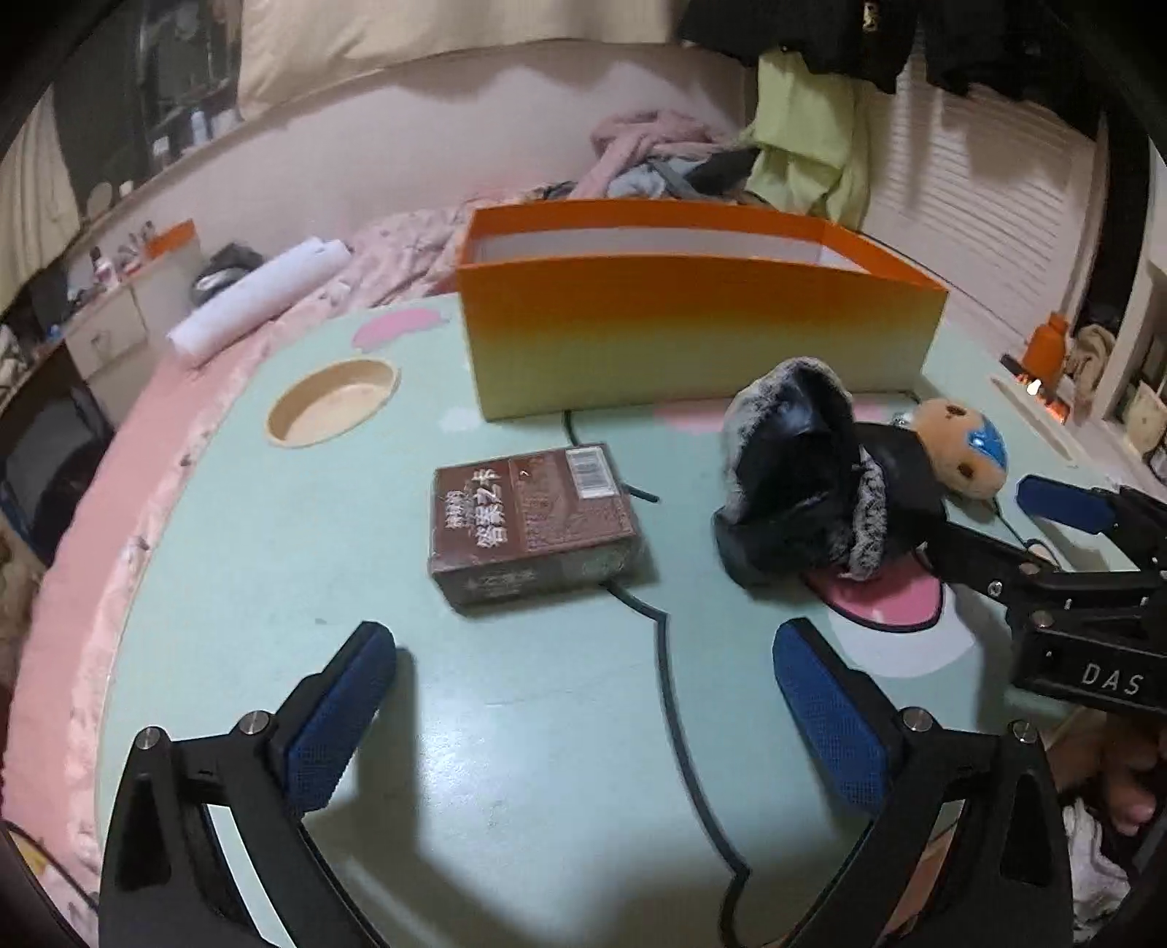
Considering only the image's vertical axis, the way the orange container at [694, 343] lies from the brown box at [533, 526] is up.
Pushing the brown box at [533, 526] to the orange container at [694, 343] moves it, in depth from the camera, farther
